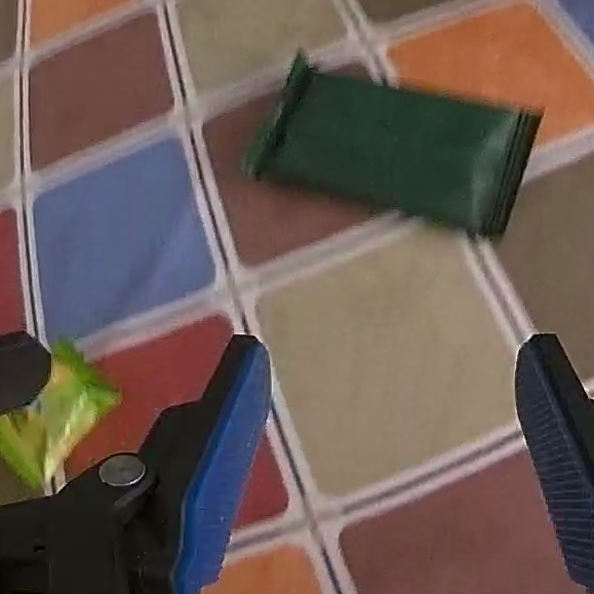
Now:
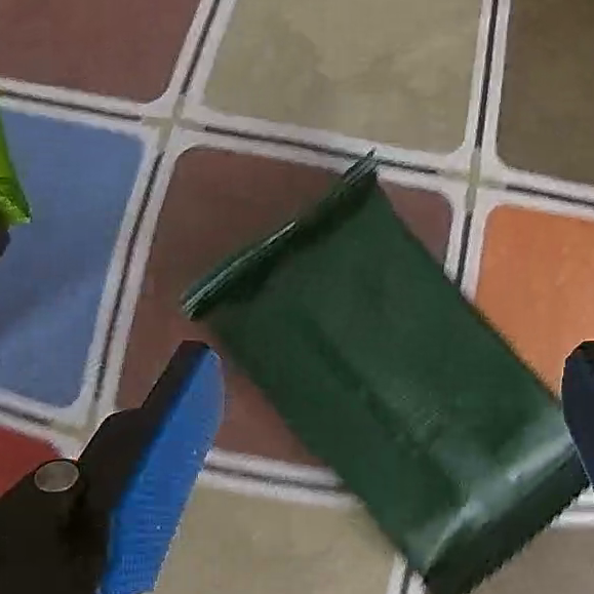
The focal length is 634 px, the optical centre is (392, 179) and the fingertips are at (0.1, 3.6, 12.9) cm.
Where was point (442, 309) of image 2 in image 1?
[389, 99]
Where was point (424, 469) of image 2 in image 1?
[435, 168]
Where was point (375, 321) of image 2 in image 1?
[354, 120]
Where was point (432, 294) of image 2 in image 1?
[378, 96]
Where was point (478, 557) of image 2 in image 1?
[501, 199]
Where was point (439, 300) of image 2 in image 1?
[384, 96]
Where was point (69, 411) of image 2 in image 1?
[214, 287]
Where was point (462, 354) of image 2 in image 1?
[412, 110]
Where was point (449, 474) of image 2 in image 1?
[452, 163]
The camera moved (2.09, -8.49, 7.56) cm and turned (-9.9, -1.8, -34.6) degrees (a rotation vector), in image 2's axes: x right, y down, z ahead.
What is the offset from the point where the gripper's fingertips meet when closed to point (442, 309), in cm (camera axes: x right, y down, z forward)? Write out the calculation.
Match in image 1: (389, 99)
Lens distortion: small
With the camera's turn undone = (389, 99) rotated by (9.9, 1.8, 34.6) degrees = (489, 10)
Shift in y = 10 - 309 = -299 px
Pixels from centre = 10 - 179 = -169 px
Depth = (focal length * move down - pixels from centre * move ahead) / shift = (634 * (-8.49) - (-169) * 7.56) / (-299) = (-5382.66 - (-1277.64)) / (-299) = -4105.02 / (-299) = 13.7 cm
Right of the camera = (x - centre x) * depth / focal length = (442 - 392) * 13.7 / 634 = 1.1 cm
Down from the camera = (y - centre y) * depth / focal length = (309 - 179) * 13.7 / 634 = 2.8 cm
Offset = (right, down, depth) - fingertips = (1.1, 2.8, 13.7) - (0.1, 3.6, 12.9) = (1.0, -0.8, 0.8) cm
Between the fingers? maybe
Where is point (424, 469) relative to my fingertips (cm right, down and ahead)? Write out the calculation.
Match in image 1: (435, 168)
Lens distortion: large, but it has little effect on this depth
With the camera's turn undone = (435, 168) rotated by (9.9, 1.8, 34.6) degrees = (486, 96)
Shift in y = 96 - 469 = -373 px
Pixels from centre = 96 - 179 = -83 px
Depth = (focal length * move down - pixels from centre * move ahead) / shift = (634 * (-8.49) - (-83) * 7.56) / (-373) = (-5382.66 - (-627.48)) / (-373) = -4755.18 / (-373) = 12.7 cm
Right of the camera ≈ 0.7 cm
Down from the camera ≈ 6.3 cm
Offset = (right, down, depth) - fingertips = (0.7, 6.3, 12.7) - (0.1, 3.6, 12.9) = (0.6, 2.7, -0.2) cm
Between the fingers? no
